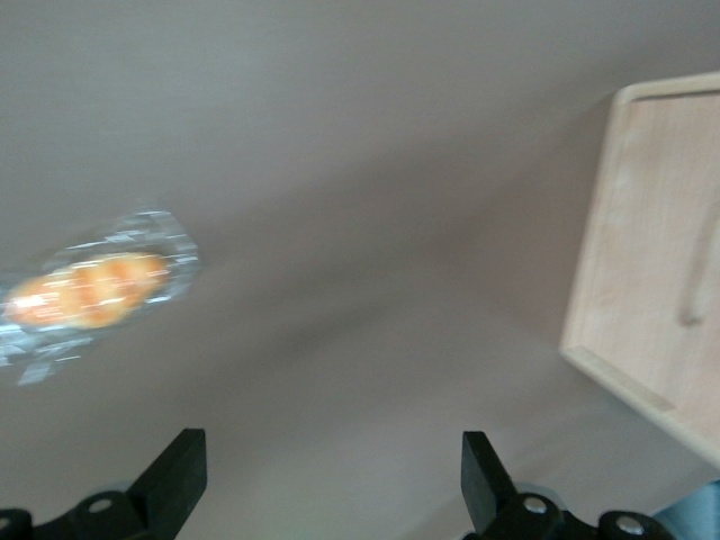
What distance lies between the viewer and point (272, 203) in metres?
0.44

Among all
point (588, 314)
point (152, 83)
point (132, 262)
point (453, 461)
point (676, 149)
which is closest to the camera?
point (152, 83)

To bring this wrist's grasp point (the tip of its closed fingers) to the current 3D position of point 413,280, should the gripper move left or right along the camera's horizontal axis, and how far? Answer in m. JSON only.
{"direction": "right", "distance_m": 0.070}

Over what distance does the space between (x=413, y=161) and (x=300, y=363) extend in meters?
0.25

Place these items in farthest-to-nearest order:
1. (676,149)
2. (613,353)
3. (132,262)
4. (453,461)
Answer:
1. (453,461)
2. (613,353)
3. (676,149)
4. (132,262)

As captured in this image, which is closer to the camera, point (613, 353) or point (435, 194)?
point (435, 194)

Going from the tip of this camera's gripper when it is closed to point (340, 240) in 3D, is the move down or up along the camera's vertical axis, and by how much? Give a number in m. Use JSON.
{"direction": "up", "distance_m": 0.090}

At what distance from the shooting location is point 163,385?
459mm

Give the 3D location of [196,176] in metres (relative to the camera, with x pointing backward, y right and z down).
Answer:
(-0.411, -0.157, -0.094)

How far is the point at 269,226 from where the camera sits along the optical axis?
442 mm

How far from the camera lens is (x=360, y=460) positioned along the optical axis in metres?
0.55

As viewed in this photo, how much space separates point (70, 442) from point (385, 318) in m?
0.36

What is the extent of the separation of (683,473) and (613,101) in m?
0.65

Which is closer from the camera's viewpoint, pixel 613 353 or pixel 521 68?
pixel 521 68

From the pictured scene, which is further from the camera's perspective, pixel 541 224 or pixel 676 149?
pixel 541 224

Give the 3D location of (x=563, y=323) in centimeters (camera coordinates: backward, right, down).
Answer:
(-57.7, 26.5, 6.3)

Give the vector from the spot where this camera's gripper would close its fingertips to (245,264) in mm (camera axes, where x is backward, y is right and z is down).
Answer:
(-283, -108, -64)

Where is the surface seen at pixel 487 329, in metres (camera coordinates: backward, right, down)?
(-0.548, 0.156, 0.067)

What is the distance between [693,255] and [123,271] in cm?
54.2

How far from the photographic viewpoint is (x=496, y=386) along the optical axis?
0.58m

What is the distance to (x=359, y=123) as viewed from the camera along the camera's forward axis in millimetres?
435

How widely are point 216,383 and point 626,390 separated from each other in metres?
0.46

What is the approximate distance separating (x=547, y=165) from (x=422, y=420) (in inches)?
13.58

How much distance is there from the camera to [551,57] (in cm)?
46.2

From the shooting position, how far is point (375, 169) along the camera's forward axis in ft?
1.49

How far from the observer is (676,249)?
0.44 meters

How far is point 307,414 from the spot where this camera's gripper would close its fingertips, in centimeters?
37.0
